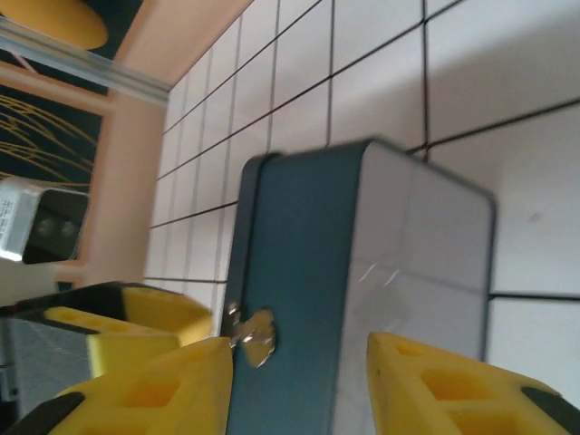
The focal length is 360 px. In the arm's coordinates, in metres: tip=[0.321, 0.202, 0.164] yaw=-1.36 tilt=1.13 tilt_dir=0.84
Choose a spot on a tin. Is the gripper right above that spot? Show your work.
Tin: at (308, 271)
Where the gripper would land: (530, 348)
Gap right in the picture ≈ -0.026 m
Gap up in the picture ≈ 0.029 m
Picture right, in the arm's axes = (cos(yaw), sin(yaw)) = (cos(-1.36), sin(-1.36)) = (0.209, -0.978)
Picture up, in the arm's axes = (-sin(yaw), cos(yaw)) = (0.978, 0.209)
Move = gap right × picture right + gap up × picture up = -0.026 × (0.209, -0.978) + 0.029 × (0.978, 0.209) = (0.023, 0.031) m
Target = tip + move = (0.321, 0.202) + (0.023, 0.031) = (0.344, 0.233) m
Length of the move = √(0.023² + 0.031²) = 0.039 m
Lined up (within 0.02 m)? 0.039 ≥ 0.02, so no
